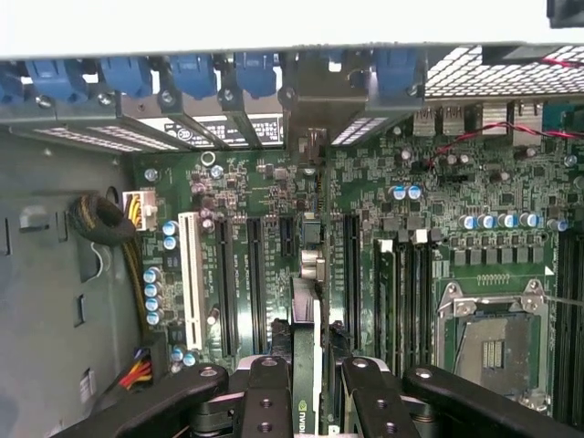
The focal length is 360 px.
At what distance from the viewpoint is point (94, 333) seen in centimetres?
18.8

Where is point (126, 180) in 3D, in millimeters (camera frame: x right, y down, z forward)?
(-105, -27, 227)

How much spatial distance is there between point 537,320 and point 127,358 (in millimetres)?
270

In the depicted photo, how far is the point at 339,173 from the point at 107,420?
0.185 m

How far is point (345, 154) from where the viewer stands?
229mm

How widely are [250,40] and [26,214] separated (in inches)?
4.85

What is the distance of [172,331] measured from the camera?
0.232 metres

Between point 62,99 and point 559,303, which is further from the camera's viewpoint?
point 559,303

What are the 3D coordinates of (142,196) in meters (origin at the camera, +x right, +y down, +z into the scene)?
(-0.086, -0.015, 0.208)

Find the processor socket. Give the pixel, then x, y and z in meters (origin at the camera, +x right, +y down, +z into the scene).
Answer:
(492,338), at (0.136, 0.078, 0.240)

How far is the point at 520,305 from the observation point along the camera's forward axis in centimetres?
23.7

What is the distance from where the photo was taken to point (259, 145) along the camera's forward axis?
0.719ft

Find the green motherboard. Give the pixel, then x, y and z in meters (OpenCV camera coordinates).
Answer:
[420,192], at (0.081, -0.019, 0.224)

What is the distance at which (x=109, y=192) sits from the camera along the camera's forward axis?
0.697 feet

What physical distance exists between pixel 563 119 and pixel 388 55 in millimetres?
187

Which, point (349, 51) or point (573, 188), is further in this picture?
point (573, 188)

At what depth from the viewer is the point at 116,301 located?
211 mm

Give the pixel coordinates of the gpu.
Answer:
(311, 273)

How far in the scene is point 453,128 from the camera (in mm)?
213

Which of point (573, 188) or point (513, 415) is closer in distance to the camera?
point (513, 415)
